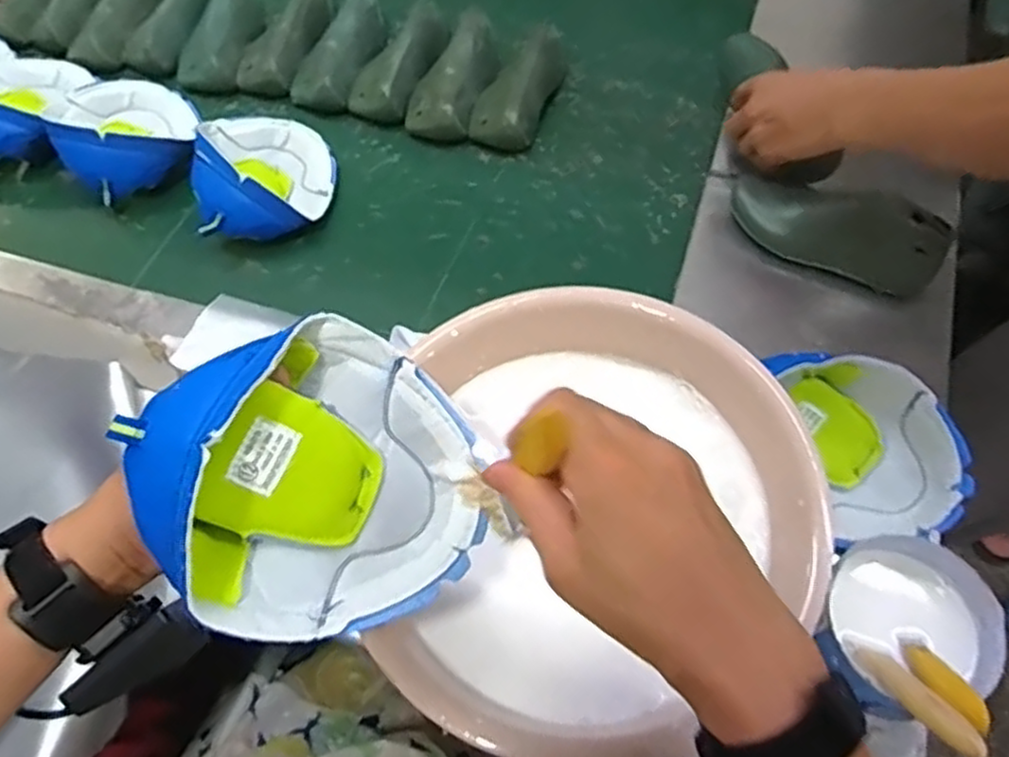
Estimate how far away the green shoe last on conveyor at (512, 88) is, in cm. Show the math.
Opposite edges: (550, 26), (491, 147)
True span: about 15.8 cm
Span in pixels = sqrt((550 - 491)^2 + (147 - 26)^2) = 135 px
Focal length: about 720 px
Depth = focal length * true span / span in pixels = 720 * 15.8 / 135 = 84.3 cm
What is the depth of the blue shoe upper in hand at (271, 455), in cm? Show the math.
Opposite edges: (148, 552), (461, 415)
True span: about 17.9 cm
Span in pixels = sqrt((461 - 148)^2 + (552 - 415)^2) = 342 px
Depth = focal length * true span / span in pixels = 720 * 17.9 / 342 = 37.7 cm
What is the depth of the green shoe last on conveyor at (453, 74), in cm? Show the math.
Opposite edges: (486, 15), (425, 138)
True span: about 16.4 cm
Span in pixels = sqrt((486 - 425)^2 + (138 - 15)^2) = 137 px
Depth = focal length * true span / span in pixels = 720 * 16.4 / 137 = 86.2 cm
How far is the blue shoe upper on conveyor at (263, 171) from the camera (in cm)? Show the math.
Opposite edges: (190, 179), (337, 179)
True span: about 15.9 cm
Span in pixels = 337 - 190 = 147 px
Depth = focal length * true span / span in pixels = 720 * 15.9 / 147 = 77.9 cm
